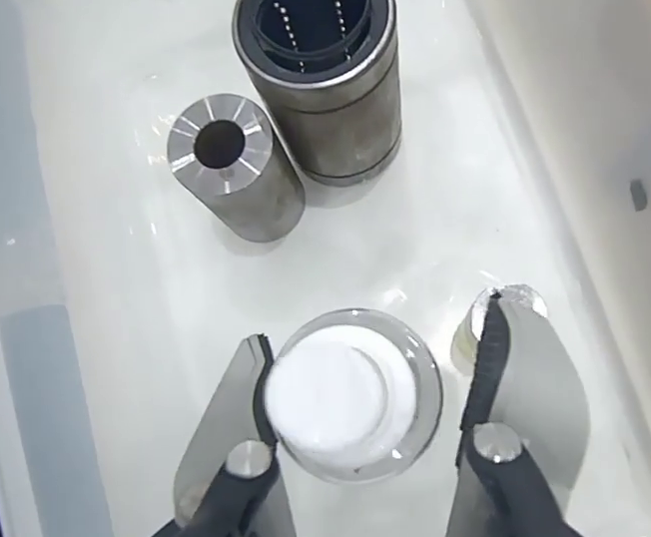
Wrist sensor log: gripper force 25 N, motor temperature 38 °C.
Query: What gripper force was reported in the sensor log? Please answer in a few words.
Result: 25 N
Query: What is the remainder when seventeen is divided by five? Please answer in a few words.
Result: The remainder is two.
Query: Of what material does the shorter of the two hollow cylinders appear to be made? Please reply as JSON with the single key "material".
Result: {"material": "metal"}
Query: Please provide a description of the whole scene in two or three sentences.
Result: Two grey metal cylinders with open centres stand near the top of a pale, glossy container, the larger of which has a dark interior with rows of small bright dots. Below them, a round white object with a clear, transparent rim lies between the two fingers of a gripper. Another small, shiny object is partly hidden behind the right finger.
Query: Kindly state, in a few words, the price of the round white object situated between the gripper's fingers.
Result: The photo cannot show its price.
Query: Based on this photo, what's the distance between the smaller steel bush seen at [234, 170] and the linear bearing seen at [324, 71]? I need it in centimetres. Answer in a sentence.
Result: The direct distance between the smaller steel bush seen at [234, 170] and the linear bearing seen at [324, 71] works out to 4.5cm.
